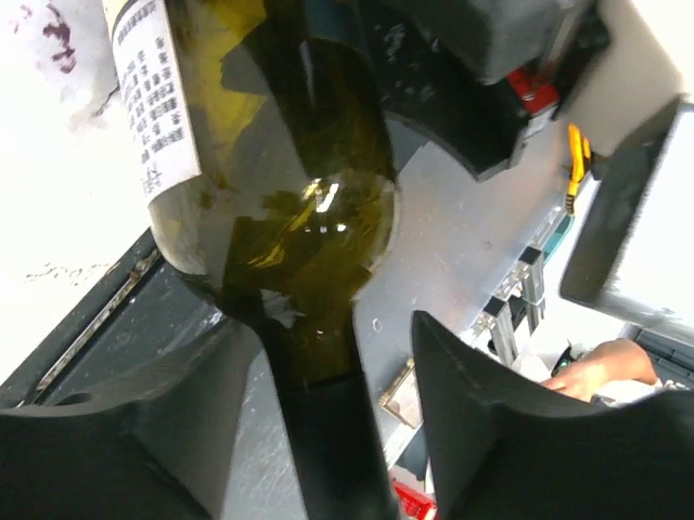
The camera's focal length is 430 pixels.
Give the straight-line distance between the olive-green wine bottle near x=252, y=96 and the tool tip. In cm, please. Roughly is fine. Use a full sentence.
From the end effector fingertips to the olive-green wine bottle near x=252, y=96 it is 8 centimeters.
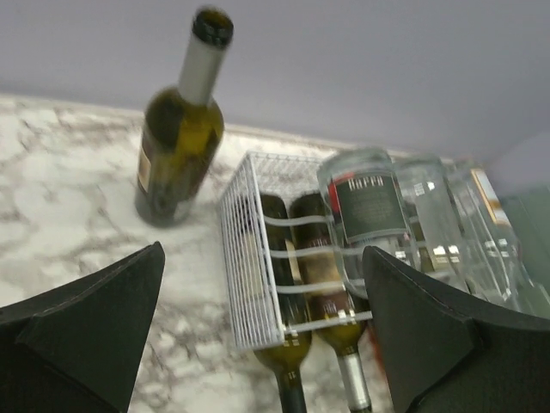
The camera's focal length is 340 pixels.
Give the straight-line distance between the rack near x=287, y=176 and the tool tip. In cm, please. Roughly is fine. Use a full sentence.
From the end effector fingertips to the rack near x=287, y=176 it is 43 centimeters.
